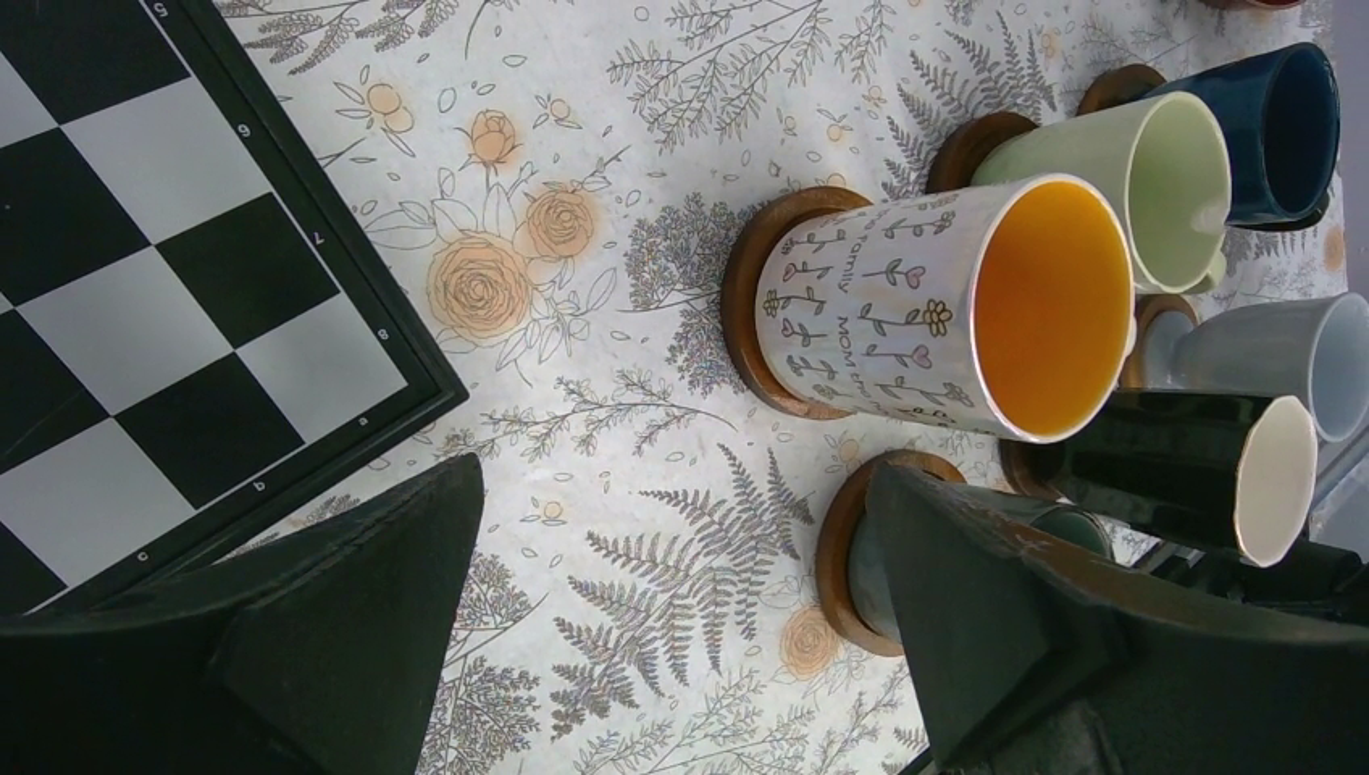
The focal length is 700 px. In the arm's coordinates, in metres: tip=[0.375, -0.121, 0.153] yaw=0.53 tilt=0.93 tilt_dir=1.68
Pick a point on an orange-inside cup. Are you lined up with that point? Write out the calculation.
Orange-inside cup: pixel (1053, 291)
Where the gripper would land if lowered vertically: (512, 426)
Gap right in the picture ≈ 0.176 m
Gap up in the picture ≈ 0.052 m
Picture right, in the arm's axes = (cos(yaw), sin(yaw)) = (cos(0.53), sin(0.53)) = (0.863, 0.506)
Picture up, in the arm's axes = (-sin(yaw), cos(yaw)) = (-0.506, 0.863)
Move = gap right · picture right + gap up · picture up = 0.176 · (0.863, 0.506) + 0.052 · (-0.506, 0.863) = (0.126, 0.134) m
New position = tip + move = (0.375, -0.121) + (0.126, 0.134) = (0.501, 0.013) m
Length of the move = √(0.126² + 0.134²) = 0.184 m
Lined up (within 0.02 m)? 0.184 ≥ 0.02, so no
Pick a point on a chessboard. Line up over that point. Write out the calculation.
Chessboard: pixel (225, 364)
Where the gripper would land if lowered vertically: (512, 426)
Gap right in the picture ≈ -0.093 m
Gap up in the picture ≈ 0.024 m
Picture right, in the arm's axes = (cos(yaw), sin(yaw)) = (cos(0.53), sin(0.53)) = (0.863, 0.506)
Picture up, in the arm's axes = (-sin(yaw), cos(yaw)) = (-0.506, 0.863)
Move = gap right · picture right + gap up · picture up = -0.093 · (0.863, 0.506) + 0.024 · (-0.506, 0.863) = (-0.092, -0.026) m
New position = tip + move = (0.375, -0.121) + (-0.092, -0.026) = (0.283, -0.147) m
Length of the move = √((-0.092)² + (-0.026)²) = 0.096 m
Already lined up (within 0.02 m)? 0.096 ≥ 0.02, so no
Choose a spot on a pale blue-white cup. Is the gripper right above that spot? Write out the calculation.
Pale blue-white cup: pixel (1281, 347)
Where the gripper would land if lowered vertically: (512, 426)
Gap right in the picture ≈ 0.408 m
Gap up in the picture ≈ 0.032 m
Picture right, in the arm's axes = (cos(yaw), sin(yaw)) = (cos(0.53), sin(0.53)) = (0.863, 0.506)
Picture up, in the arm's axes = (-sin(yaw), cos(yaw)) = (-0.506, 0.863)
Move = gap right · picture right + gap up · picture up = 0.408 · (0.863, 0.506) + 0.032 · (-0.506, 0.863) = (0.336, 0.234) m
New position = tip + move = (0.375, -0.121) + (0.336, 0.234) = (0.711, 0.113) m
Length of the move = √(0.336² + 0.234²) = 0.409 m
Lined up (within 0.02 m)? 0.409 ≥ 0.02, so no
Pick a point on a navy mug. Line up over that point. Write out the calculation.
Navy mug: pixel (1271, 96)
Where the gripper would land if lowered vertically: (512, 426)
Gap right in the picture ≈ 0.392 m
Gap up in the picture ≈ 0.169 m
Picture right, in the arm's axes = (cos(yaw), sin(yaw)) = (cos(0.53), sin(0.53)) = (0.863, 0.506)
Picture up, in the arm's axes = (-sin(yaw), cos(yaw)) = (-0.506, 0.863)
Move = gap right · picture right + gap up · picture up = 0.392 · (0.863, 0.506) + 0.169 · (-0.506, 0.863) = (0.253, 0.344) m
New position = tip + move = (0.375, -0.121) + (0.253, 0.344) = (0.628, 0.223) m
Length of the move = √(0.253² + 0.344²) = 0.427 m
Already lined up (within 0.02 m)? 0.427 ≥ 0.02, so no
